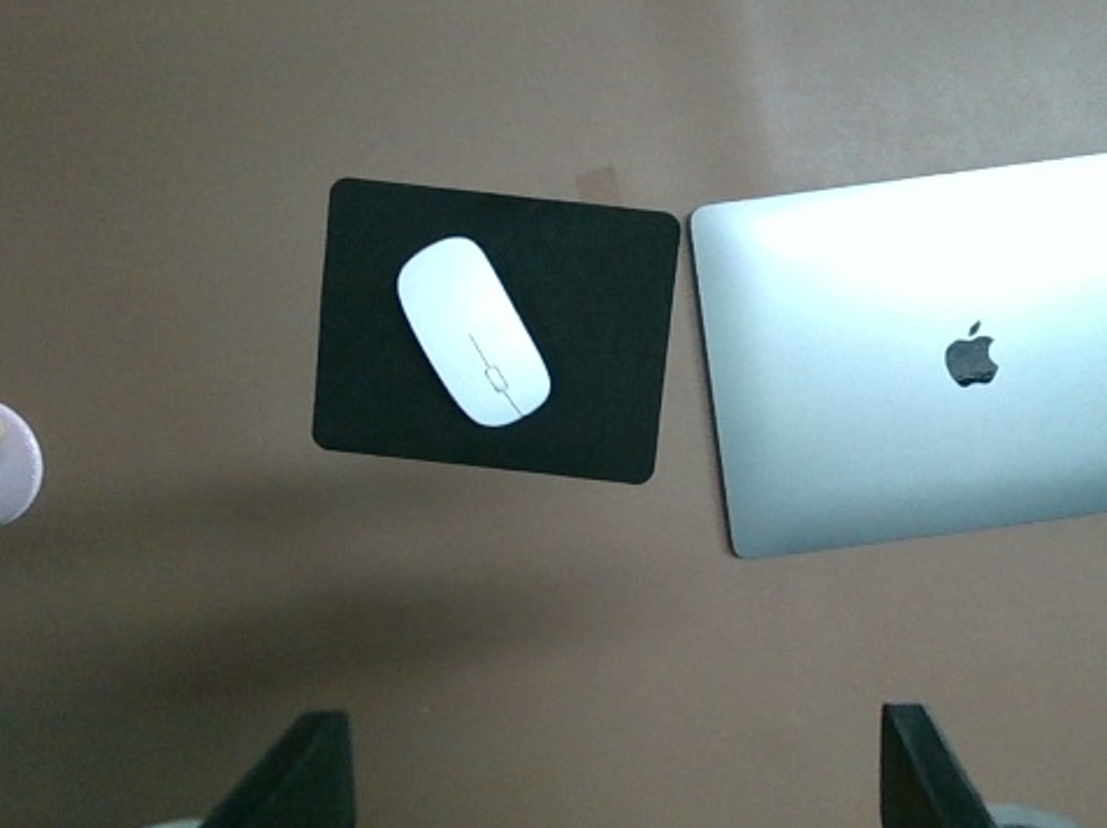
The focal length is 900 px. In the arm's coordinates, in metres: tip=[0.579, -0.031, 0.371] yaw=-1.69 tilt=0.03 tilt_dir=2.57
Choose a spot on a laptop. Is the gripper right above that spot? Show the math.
Laptop: at (957, 353)
Spot straight below the gripper: (669, 421)
Error right in the image ≈ 0.169 m
Error up in the image ≈ 0.038 m
Image right, in the arm's axes = (cos(yaw), sin(yaw)) = (cos(-1.69), sin(-1.69)) = (-0.119, -0.993)
Image up, in the arm's axes = (-sin(yaw), cos(yaw)) = (0.993, -0.119)
Move = error right × image right + error up × image up = 0.169 × (-0.119, -0.993) + 0.038 × (0.993, -0.119) = (0.018, -0.172) m
Goal = tip + move = (0.579, -0.031) + (0.018, -0.172) = (0.597, -0.203) m
Distance to move = √(0.018² + (-0.172)²) = 0.173 m
Lined up (within 0.02 m)? 0.173 ≥ 0.02, so no
